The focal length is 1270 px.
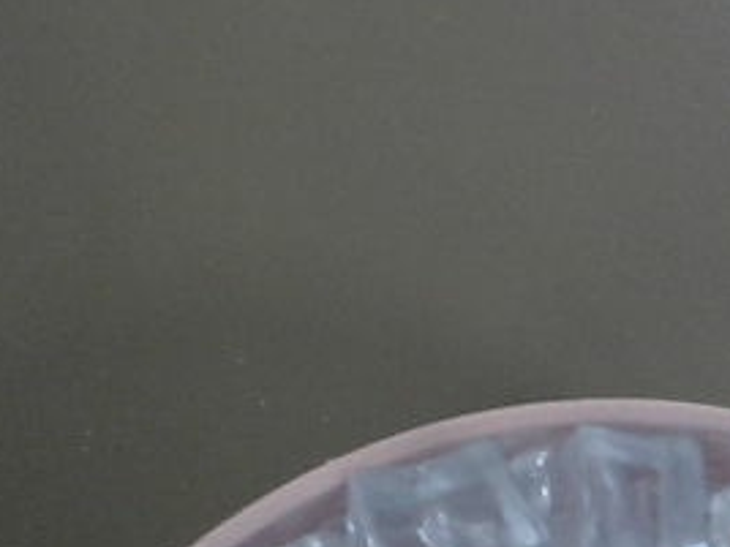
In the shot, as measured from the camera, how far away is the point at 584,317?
0.941 ft

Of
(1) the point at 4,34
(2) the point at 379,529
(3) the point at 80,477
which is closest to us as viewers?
(2) the point at 379,529

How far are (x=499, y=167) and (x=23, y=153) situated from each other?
0.11 metres

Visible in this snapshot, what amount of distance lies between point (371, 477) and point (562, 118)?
5.58 inches

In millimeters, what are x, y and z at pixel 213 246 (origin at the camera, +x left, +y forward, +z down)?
(34, 288, -6)

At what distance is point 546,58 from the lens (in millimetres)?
301

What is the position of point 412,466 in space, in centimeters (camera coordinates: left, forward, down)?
(-0.7, 18.1, 2.7)

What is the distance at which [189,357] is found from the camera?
282 mm

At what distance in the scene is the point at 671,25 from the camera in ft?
1.00

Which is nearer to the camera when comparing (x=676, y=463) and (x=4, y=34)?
(x=676, y=463)

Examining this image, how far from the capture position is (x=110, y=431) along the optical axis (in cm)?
27.9

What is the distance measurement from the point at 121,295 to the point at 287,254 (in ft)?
0.12

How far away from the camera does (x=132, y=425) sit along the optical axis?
0.28m

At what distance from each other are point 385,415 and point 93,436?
63 millimetres

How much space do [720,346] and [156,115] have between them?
14.0cm

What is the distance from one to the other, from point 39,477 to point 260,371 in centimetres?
5.1

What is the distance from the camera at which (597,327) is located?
286 millimetres

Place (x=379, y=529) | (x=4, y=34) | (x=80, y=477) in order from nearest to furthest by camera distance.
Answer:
(x=379, y=529) → (x=80, y=477) → (x=4, y=34)

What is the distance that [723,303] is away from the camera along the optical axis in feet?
0.95

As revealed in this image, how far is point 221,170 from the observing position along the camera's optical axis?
0.29 metres

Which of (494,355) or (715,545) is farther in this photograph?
(494,355)

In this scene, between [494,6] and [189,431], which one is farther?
[494,6]

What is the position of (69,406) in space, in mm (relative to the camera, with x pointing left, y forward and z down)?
(64, 280, 29)
